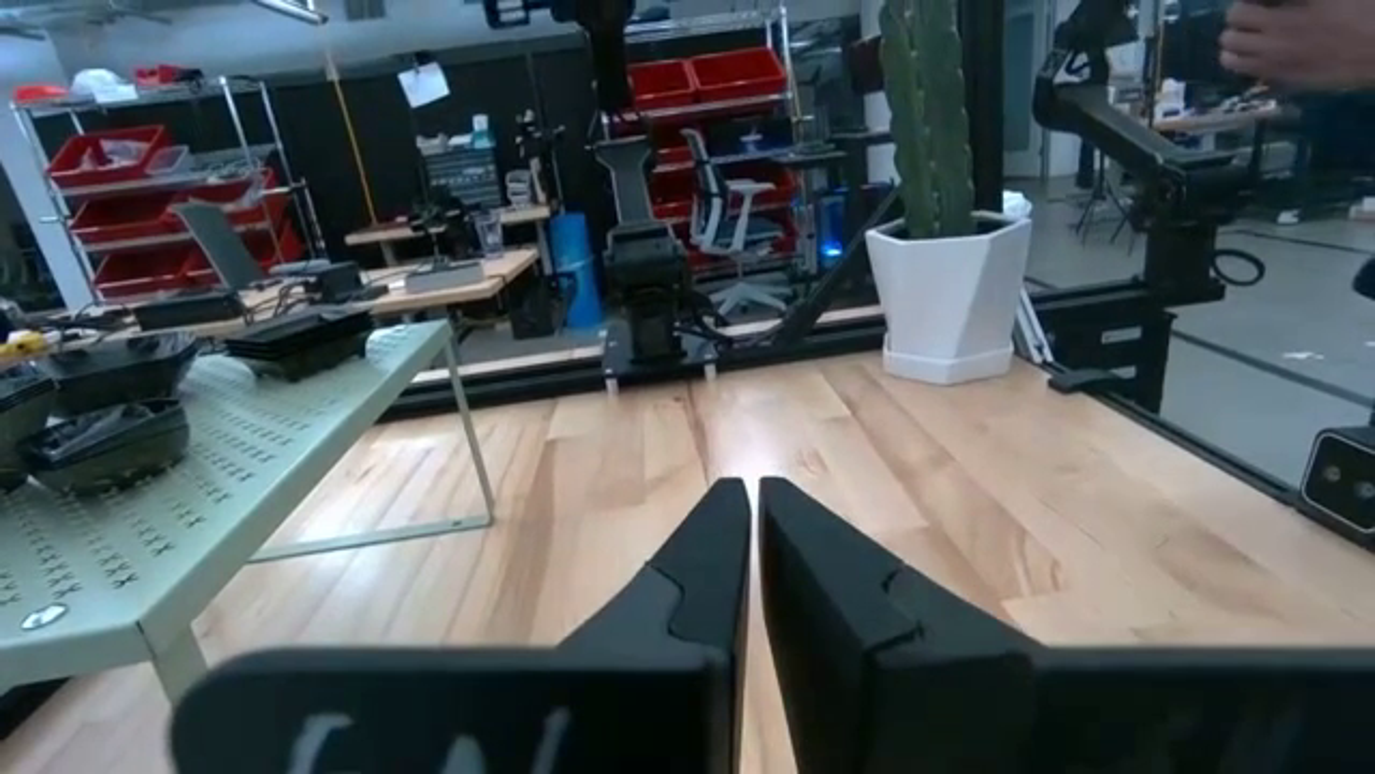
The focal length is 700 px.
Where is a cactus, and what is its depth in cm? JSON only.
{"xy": [918, 50], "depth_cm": 58.2}
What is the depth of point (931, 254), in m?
0.608
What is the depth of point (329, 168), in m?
4.147
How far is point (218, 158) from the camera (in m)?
3.790
